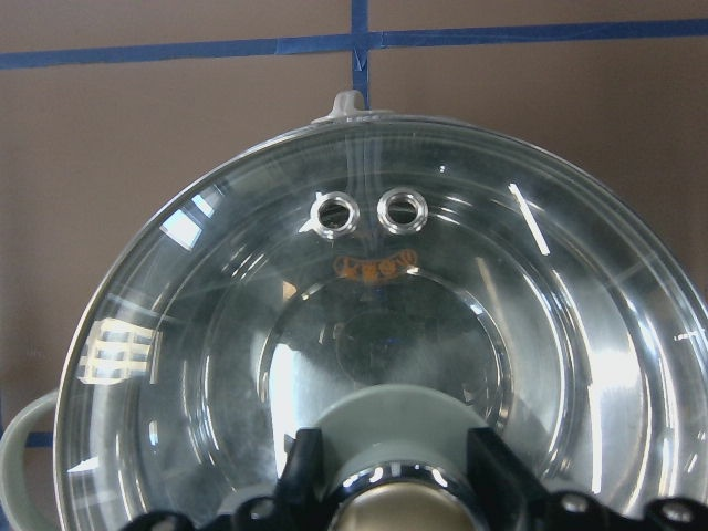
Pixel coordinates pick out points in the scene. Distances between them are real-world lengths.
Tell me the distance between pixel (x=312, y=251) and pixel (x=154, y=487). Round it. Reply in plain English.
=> Just about 12 centimetres.
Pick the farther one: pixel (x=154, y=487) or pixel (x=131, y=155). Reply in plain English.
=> My answer is pixel (x=131, y=155).
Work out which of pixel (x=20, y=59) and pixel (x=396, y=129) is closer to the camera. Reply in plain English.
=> Pixel (x=396, y=129), I think.
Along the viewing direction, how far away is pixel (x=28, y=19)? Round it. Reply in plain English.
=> Estimated at 31 centimetres.
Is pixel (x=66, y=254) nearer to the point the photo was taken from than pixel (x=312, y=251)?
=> No
